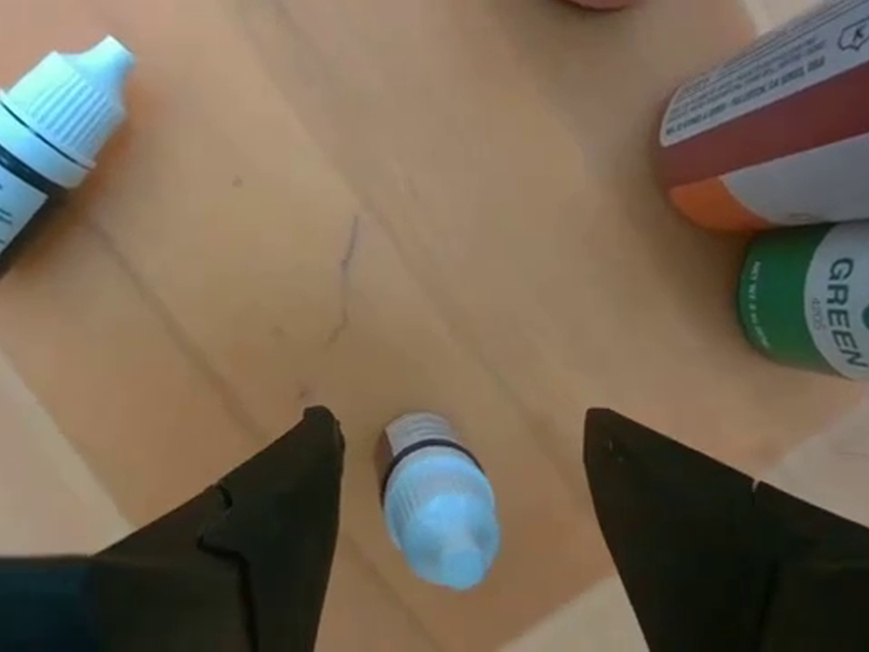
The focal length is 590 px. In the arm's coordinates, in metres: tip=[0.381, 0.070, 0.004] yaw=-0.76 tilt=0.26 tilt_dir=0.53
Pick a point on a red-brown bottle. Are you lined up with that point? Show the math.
Red-brown bottle: pixel (826, 117)
Where the gripper would land: (466, 429)
Offset right in the image ≈ 0.047 m
Offset up in the image ≈ 0.051 m
Image right, in the arm's axes = (cos(yaw), sin(yaw)) = (cos(-0.76), sin(-0.76)) = (0.725, -0.689)
Image up, in the arm's axes = (-sin(yaw), cos(yaw)) = (0.689, 0.725)
Move = offset right × image right + offset up × image up = 0.047 × (0.725, -0.689) + 0.051 × (0.689, 0.725) = (0.069, 0.005) m
New position = tip + move = (0.381, 0.070) + (0.069, 0.005) = (0.450, 0.075) m
Length of the move = √(0.069² + 0.005²) = 0.069 m
Lined up (within 0.02 m)? 0.069 ≥ 0.02, so no
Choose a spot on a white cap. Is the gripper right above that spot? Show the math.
White cap: pixel (66, 108)
Where the gripper would land: (466, 429)
Offset right in the image ≈ -0.067 m
Offset up in the image ≈ 0.056 m
Image right, in the arm's axes = (cos(yaw), sin(yaw)) = (cos(-0.76), sin(-0.76)) = (0.725, -0.689)
Image up, in the arm's axes = (-sin(yaw), cos(yaw)) = (0.689, 0.725)
Move = offset right × image right + offset up × image up = -0.067 × (0.725, -0.689) + 0.056 × (0.689, 0.725) = (-0.010, 0.087) m
New position = tip + move = (0.381, 0.070) + (-0.010, 0.087) = (0.371, 0.157) m
Length of the move = √((-0.010)² + 0.087²) = 0.088 m
Lined up (within 0.02 m)? 0.088 ≥ 0.02, so no
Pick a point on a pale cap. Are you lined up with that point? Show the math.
Pale cap: pixel (434, 502)
Where the gripper would land: (466, 429)
Offset right in the image ≈ -0.008 m
Offset up in the image ≈ -0.005 m
Image right, in the arm's axes = (cos(yaw), sin(yaw)) = (cos(-0.76), sin(-0.76)) = (0.725, -0.689)
Image up, in the arm's axes = (-sin(yaw), cos(yaw)) = (0.689, 0.725)
Move = offset right × image right + offset up × image up = -0.008 × (0.725, -0.689) + (-0.005) × (0.689, 0.725) = (-0.009, 0.002) m
New position = tip + move = (0.381, 0.070) + (-0.009, 0.002) = (0.372, 0.072) m
Length of the move = √((-0.009)² + 0.002²) = 0.009 m
Lined up (within 0.02 m)? 0.009 < 0.02, so yes
